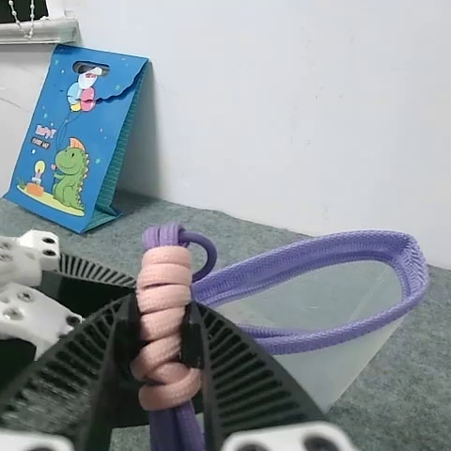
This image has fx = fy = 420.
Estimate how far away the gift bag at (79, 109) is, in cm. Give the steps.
Real size ≈ 26.7 cm
Edge pixels: (59, 222), (90, 49)
Size in pixels = √((90 - 59)² + (222 - 49)²) = 176 px
Depth = focal length × real size / size in pixels = 420 × 26.7 / 176 = 63.7 cm
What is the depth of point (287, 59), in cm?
49.7
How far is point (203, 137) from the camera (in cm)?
60.5
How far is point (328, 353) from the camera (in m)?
0.384
